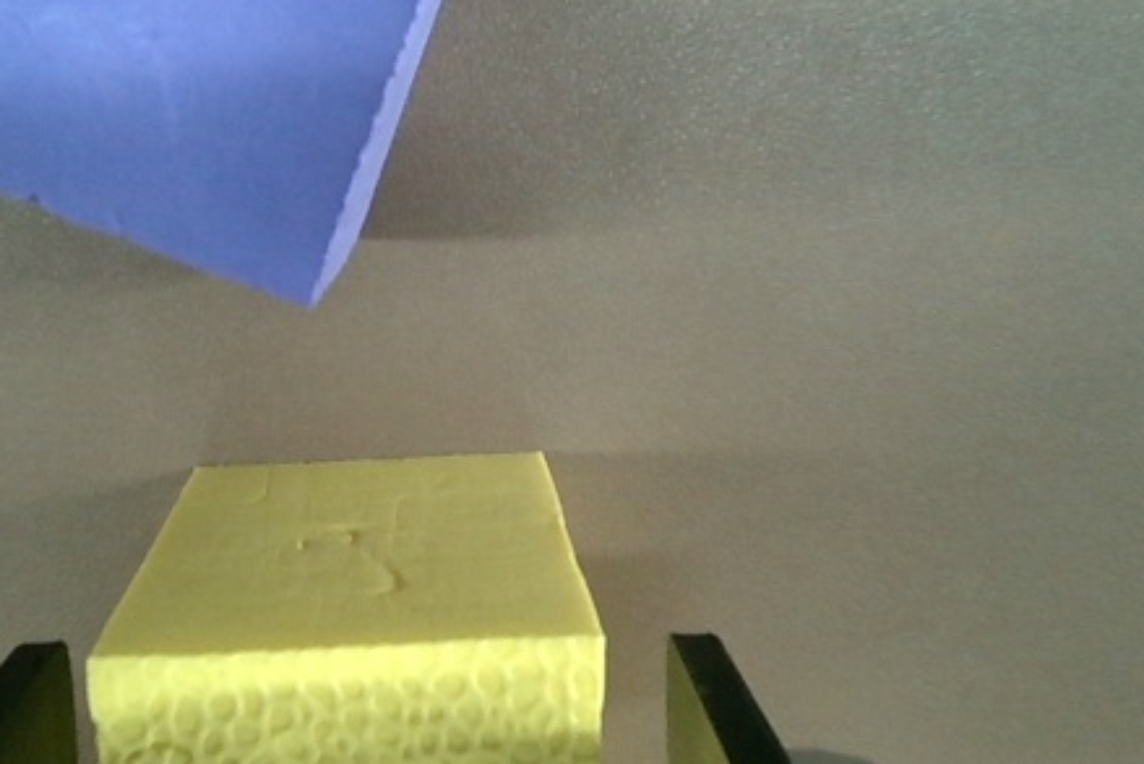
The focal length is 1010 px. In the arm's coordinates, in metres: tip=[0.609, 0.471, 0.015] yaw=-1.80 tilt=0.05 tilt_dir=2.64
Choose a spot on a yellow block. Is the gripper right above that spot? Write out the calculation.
Yellow block: pixel (347, 663)
Where the gripper would land: (372, 655)
Offset right in the picture ≈ 0.001 m
Offset up in the picture ≈ 0.024 m
Picture right, in the arm's axes = (cos(yaw), sin(yaw)) = (cos(-1.80), sin(-1.80)) = (-0.227, -0.974)
Picture up, in the arm's axes = (-sin(yaw), cos(yaw)) = (0.974, -0.227)
Move = offset right × picture right + offset up × picture up = 0.001 × (-0.227, -0.974) + 0.024 × (0.974, -0.227) = (0.023, -0.006) m
New position = tip + move = (0.609, 0.471) + (0.023, -0.006) = (0.632, 0.465) m
Distance to move = √(0.023² + (-0.006)²) = 0.024 m
Lined up (within 0.02 m)? 0.024 ≥ 0.02, so no
